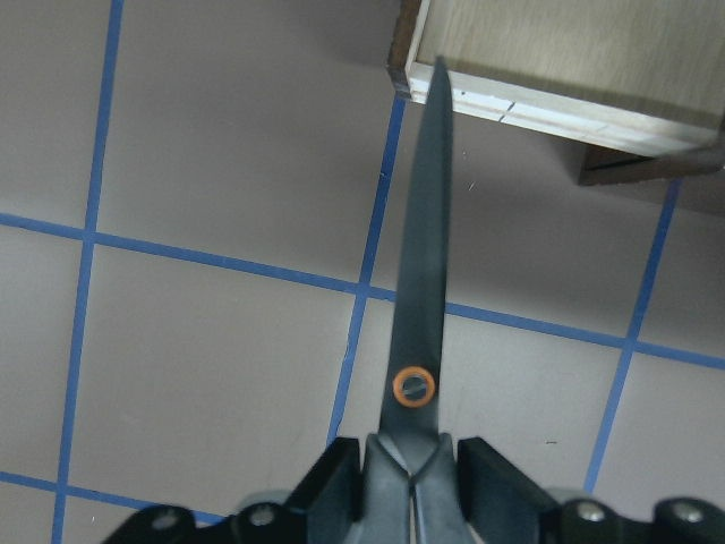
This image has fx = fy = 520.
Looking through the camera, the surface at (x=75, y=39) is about 0.427 m away.
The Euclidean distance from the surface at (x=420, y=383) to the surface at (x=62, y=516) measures 0.506 m.
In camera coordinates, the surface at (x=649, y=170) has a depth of 0.328 m.
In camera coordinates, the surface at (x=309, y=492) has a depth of 0.111 m.
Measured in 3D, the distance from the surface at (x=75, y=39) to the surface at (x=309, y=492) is 0.455 m.
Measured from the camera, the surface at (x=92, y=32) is 0.425 m away.
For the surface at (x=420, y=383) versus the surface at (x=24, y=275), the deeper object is the surface at (x=24, y=275).
